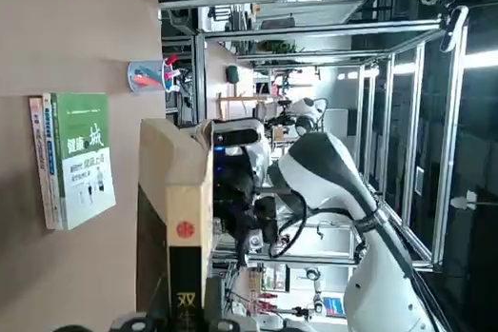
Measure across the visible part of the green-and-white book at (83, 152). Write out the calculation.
Real span ~ 23.8 cm
Opposite edges: (79, 93), (88, 219)
Span in pixels = sqrt((88 - 79)**2 + (219 - 93)**2) = 126 px
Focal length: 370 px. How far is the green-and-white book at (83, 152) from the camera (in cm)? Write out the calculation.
Depth = focal length * real span / span in pixels = 370 * 23.8 / 126 = 69.9 cm
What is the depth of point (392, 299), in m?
0.49
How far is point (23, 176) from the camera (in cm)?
59.1
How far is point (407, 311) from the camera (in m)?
0.50
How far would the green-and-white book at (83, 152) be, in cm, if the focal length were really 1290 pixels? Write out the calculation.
Depth = focal length * real span / span in pixels = 1290 * 23.8 / 126 = 243.7 cm
